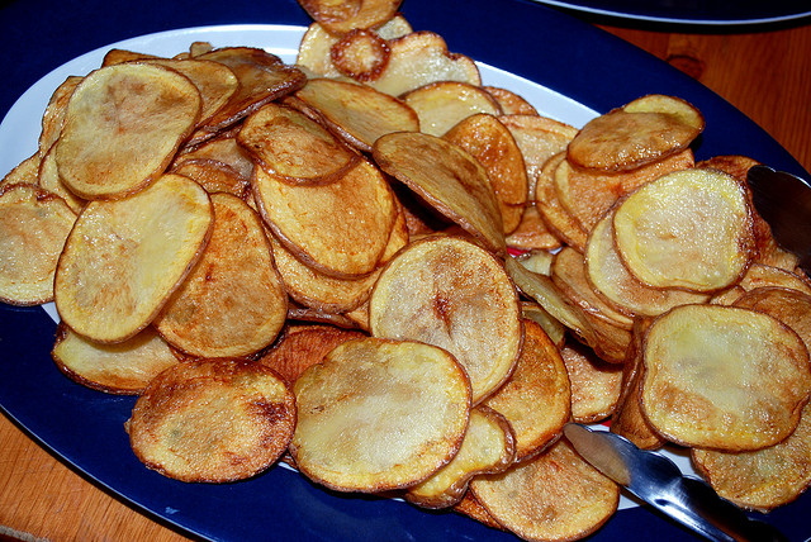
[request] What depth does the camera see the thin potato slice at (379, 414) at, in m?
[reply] 0.370 meters
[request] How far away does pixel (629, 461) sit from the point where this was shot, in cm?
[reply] 37.2 centimeters
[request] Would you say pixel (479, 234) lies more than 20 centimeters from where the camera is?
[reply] yes
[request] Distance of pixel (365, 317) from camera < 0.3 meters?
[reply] no
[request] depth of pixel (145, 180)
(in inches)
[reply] 15.1 inches
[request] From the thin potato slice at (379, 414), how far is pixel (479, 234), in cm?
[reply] 7.4 centimeters
